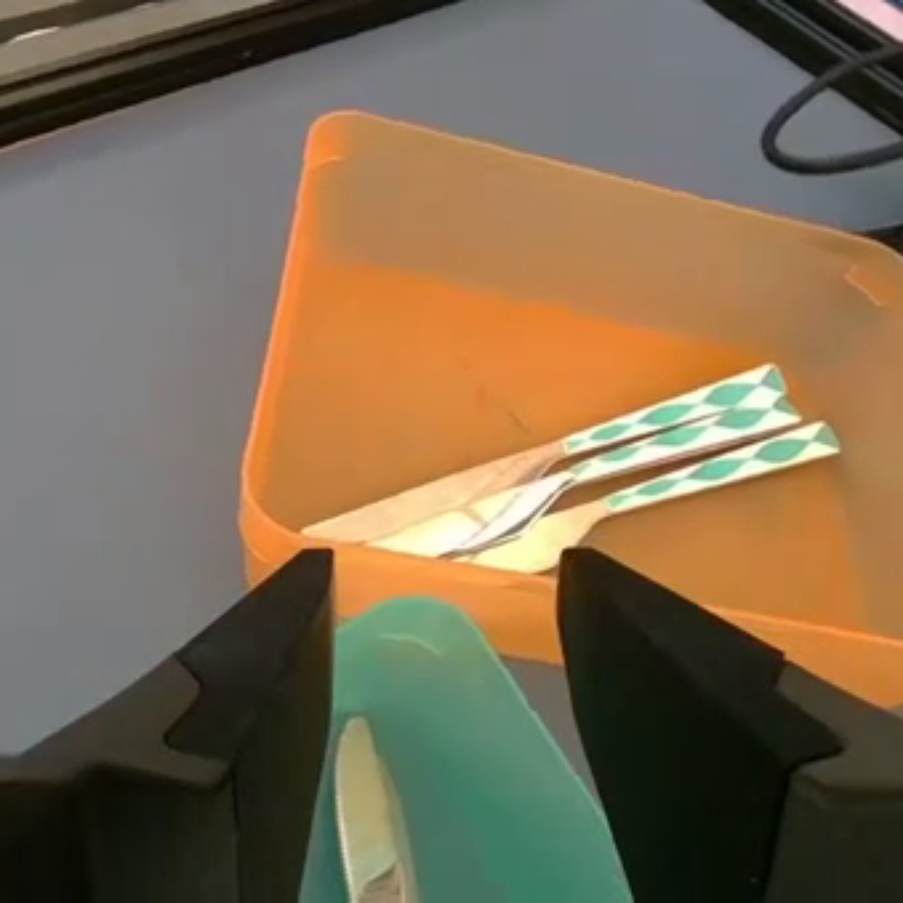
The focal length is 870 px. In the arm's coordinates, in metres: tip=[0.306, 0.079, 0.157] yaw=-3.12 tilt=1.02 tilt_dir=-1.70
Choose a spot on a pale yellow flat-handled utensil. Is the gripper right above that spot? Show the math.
Pale yellow flat-handled utensil: pixel (749, 387)
Where the gripper would land: (255, 854)
Offset right in the picture ≈ 0.195 m
Offset up in the picture ≈ 0.190 m
Picture right, in the arm's axes = (cos(yaw), sin(yaw)) = (cos(-3.12), sin(-3.12)) = (-1.000, -0.022)
Picture up, in the arm's axes = (-sin(yaw), cos(yaw)) = (0.022, -1.000)
Move = offset right × picture right + offset up × picture up = 0.195 × (-1.000, -0.022) + 0.190 × (0.022, -1.000) = (-0.191, -0.194) m
Target = tip + move = (0.306, 0.079) + (-0.191, -0.194) = (0.115, -0.115) m
Length of the move = √((-0.191)² + (-0.194)²) = 0.272 m
Lined up (within 0.02 m)? 0.272 ≥ 0.02, so no
